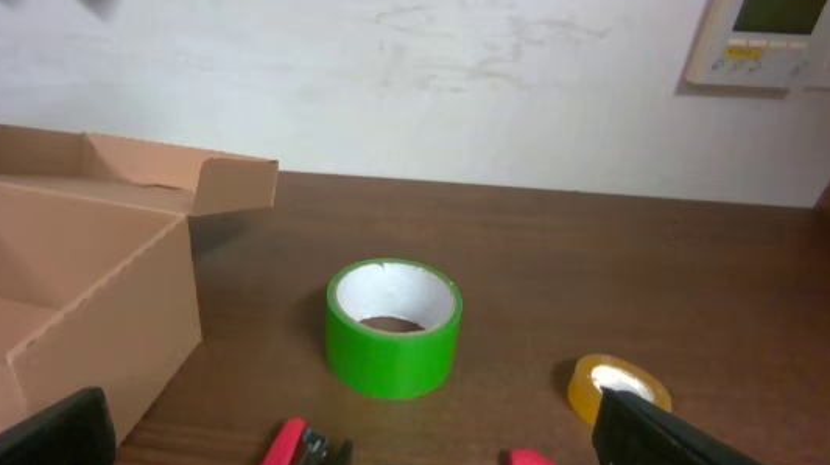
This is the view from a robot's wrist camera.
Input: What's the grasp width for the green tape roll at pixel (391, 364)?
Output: 8.0 centimetres.
